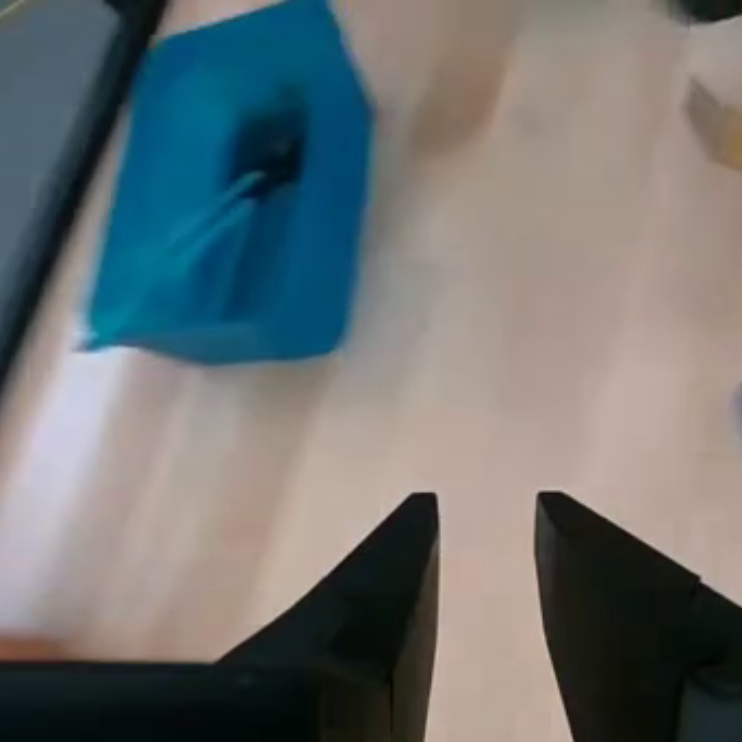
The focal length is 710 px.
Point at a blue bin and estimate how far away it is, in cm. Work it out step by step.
Position in the image: (231, 239)
Edges: (122, 164), (365, 195)
Apparent size = sqrt((365 - 122)**2 + (195 - 164)**2) = 245 px
Physical size ~ 13.6 cm
Distance = focal length * physical size / apparent size = 710 * 13.6 / 245 = 39.4 cm
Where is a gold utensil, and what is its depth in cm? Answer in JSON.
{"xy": [738, 139], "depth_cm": 31.9}
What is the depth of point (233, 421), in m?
0.386
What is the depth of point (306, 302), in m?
0.330
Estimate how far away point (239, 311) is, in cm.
40.5
